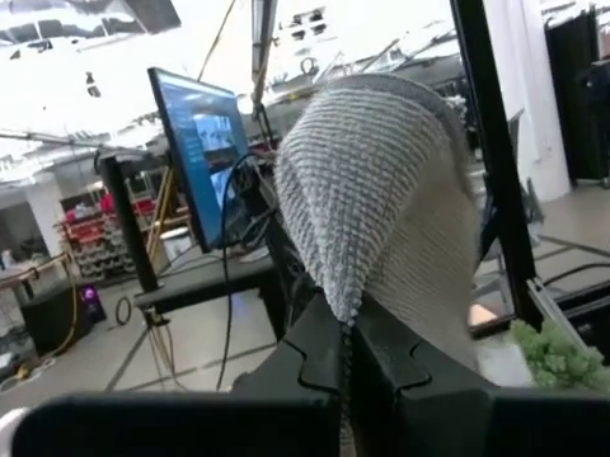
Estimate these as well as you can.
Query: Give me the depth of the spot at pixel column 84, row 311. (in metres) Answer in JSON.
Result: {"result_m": 4.10}
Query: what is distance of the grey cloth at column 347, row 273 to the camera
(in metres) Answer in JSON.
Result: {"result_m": 0.10}
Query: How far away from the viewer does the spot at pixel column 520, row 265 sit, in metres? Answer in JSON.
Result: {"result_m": 0.66}
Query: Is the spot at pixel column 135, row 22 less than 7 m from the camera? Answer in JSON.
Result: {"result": true}
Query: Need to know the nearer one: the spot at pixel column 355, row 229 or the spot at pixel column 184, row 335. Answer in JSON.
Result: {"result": "spot at pixel column 355, row 229"}
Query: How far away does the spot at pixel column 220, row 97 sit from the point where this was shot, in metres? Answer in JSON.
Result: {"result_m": 1.30}
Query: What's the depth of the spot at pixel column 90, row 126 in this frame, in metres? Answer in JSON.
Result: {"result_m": 4.48}
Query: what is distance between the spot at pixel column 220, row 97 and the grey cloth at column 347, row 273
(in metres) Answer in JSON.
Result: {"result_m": 1.31}
